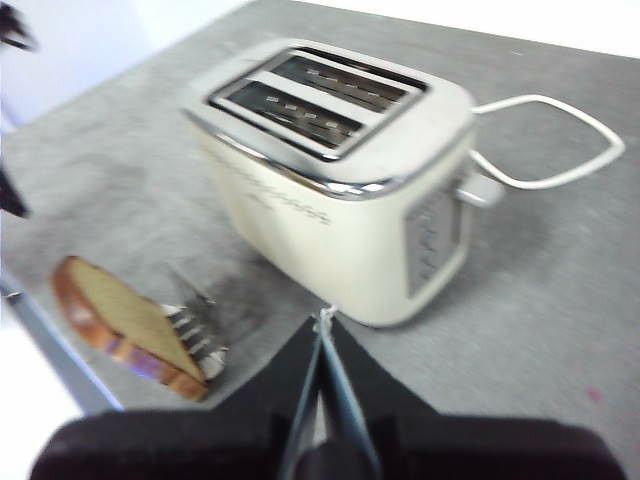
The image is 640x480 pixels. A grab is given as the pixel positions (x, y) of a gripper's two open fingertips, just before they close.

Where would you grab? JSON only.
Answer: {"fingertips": [[47, 326], [135, 287]]}

